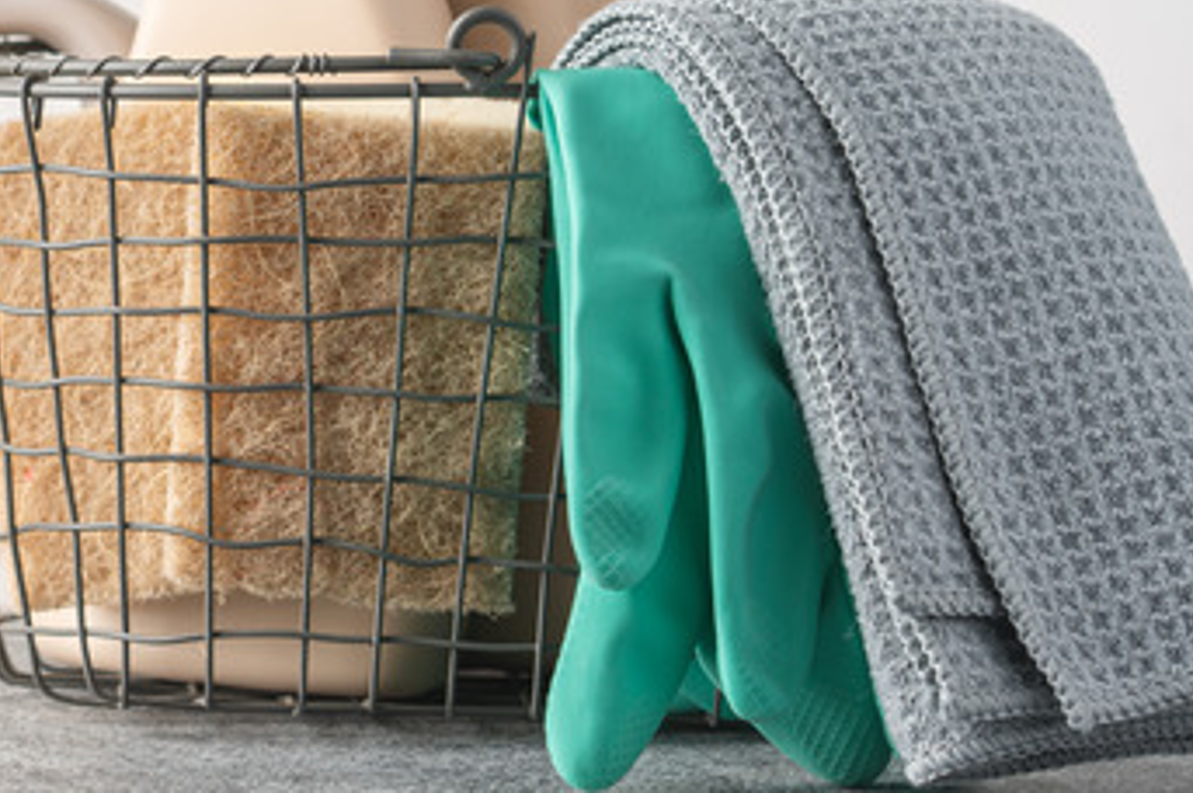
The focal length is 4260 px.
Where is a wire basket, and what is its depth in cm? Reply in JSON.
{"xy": [252, 373], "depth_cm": 82.5}
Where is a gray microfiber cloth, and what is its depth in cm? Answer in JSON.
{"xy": [999, 380], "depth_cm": 75.1}
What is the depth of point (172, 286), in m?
0.833
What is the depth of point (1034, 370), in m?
0.753
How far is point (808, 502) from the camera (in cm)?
76.5
